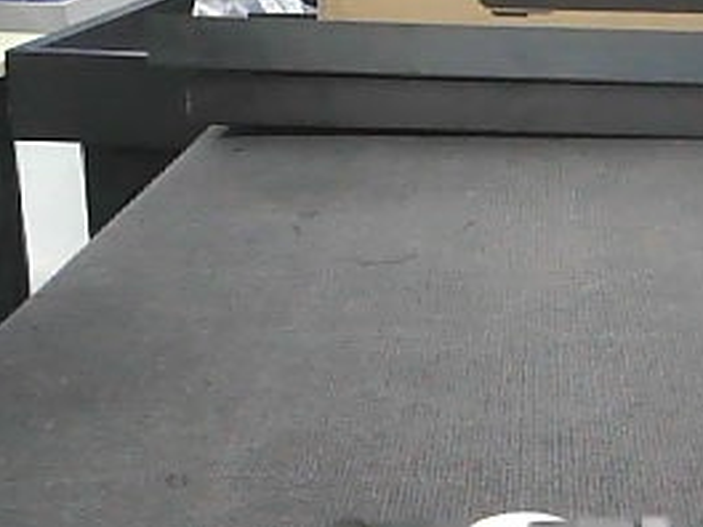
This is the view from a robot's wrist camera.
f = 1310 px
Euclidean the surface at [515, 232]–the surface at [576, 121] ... 22.1 cm.
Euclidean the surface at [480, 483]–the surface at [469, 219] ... 31.7 cm.
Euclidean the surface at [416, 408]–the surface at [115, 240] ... 28.6 cm.
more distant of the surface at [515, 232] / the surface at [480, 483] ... The surface at [515, 232].
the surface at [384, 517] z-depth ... 44.5 cm.
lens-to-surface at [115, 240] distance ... 75.5 cm.
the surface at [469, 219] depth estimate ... 76.3 cm.
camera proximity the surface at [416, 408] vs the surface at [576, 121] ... The surface at [416, 408].
